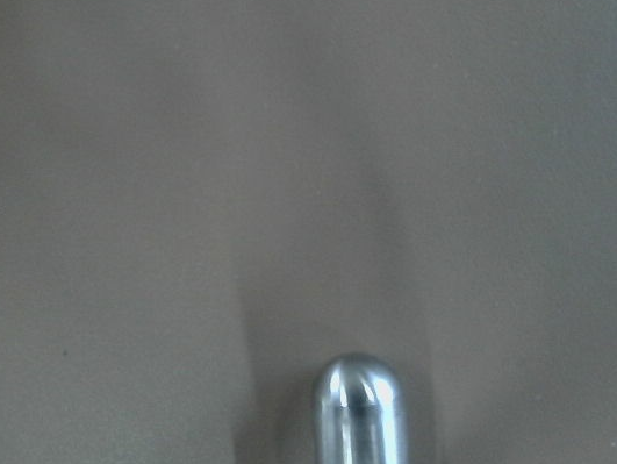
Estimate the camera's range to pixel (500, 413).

15.1 centimetres.

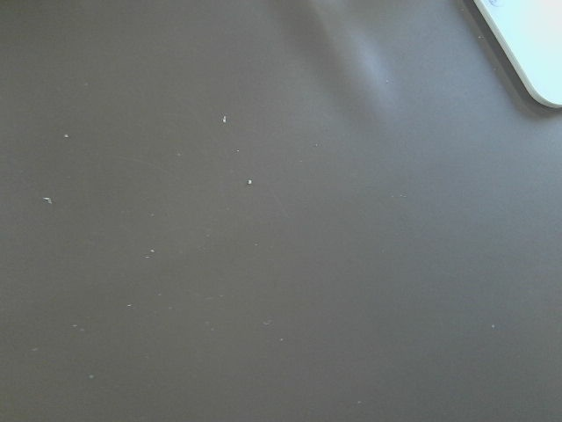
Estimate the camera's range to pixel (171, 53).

42.1 centimetres.

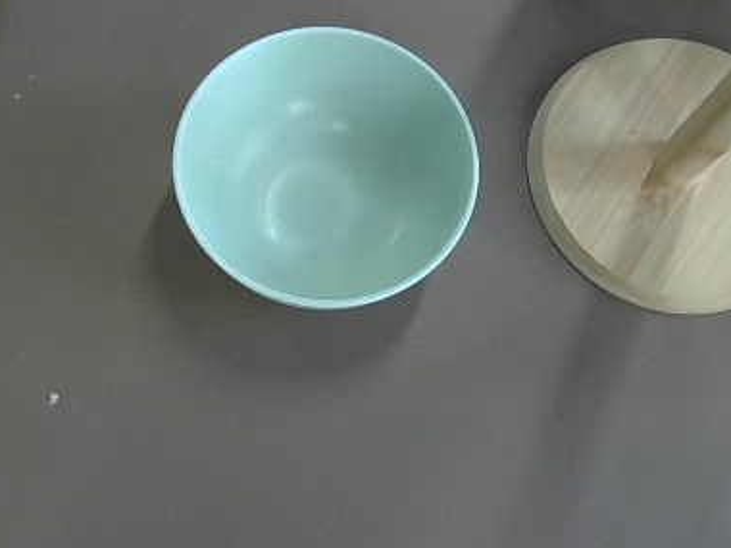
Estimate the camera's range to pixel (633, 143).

45.5 centimetres.

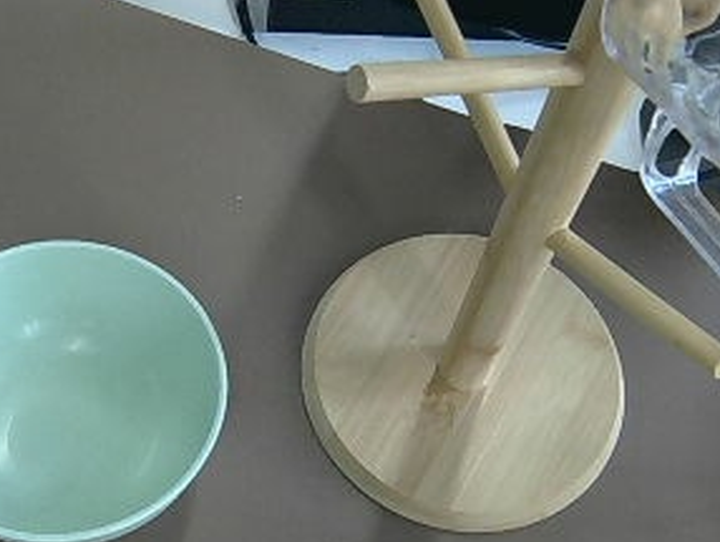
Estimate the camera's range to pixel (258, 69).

63.0 centimetres.

